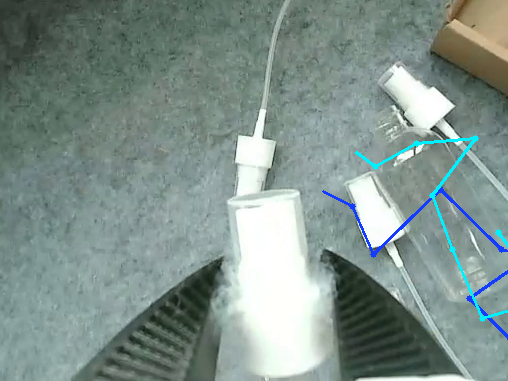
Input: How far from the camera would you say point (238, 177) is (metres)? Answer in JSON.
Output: {"value_m": 0.27}
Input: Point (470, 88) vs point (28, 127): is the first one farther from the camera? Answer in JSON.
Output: {"value": false}
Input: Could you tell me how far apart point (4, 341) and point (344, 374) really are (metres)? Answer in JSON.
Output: {"value_m": 0.30}
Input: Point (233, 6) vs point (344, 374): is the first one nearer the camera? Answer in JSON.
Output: {"value": false}
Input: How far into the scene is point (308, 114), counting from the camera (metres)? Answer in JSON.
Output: {"value_m": 0.27}
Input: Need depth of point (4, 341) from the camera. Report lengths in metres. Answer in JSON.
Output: {"value_m": 0.31}
